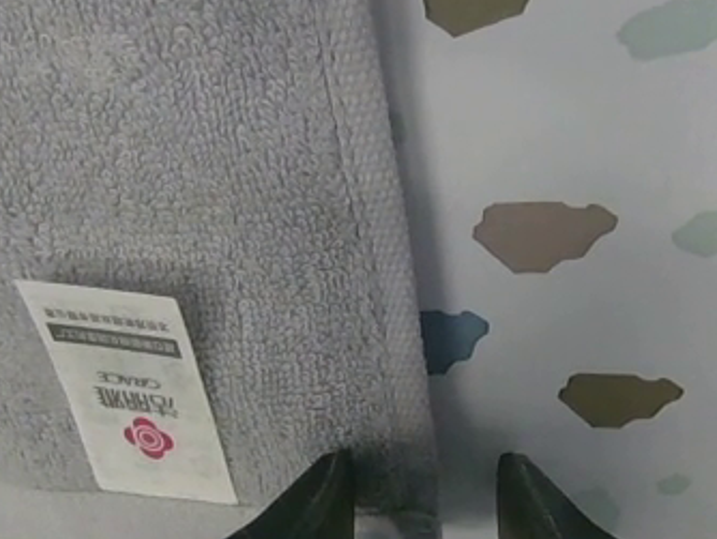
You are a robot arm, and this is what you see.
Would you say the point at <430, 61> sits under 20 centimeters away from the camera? Yep
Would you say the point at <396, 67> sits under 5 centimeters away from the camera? Nope
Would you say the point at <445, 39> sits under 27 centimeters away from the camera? Yep
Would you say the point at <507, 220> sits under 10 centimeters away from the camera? Nope
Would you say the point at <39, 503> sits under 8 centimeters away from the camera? Nope
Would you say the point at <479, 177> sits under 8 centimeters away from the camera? Nope
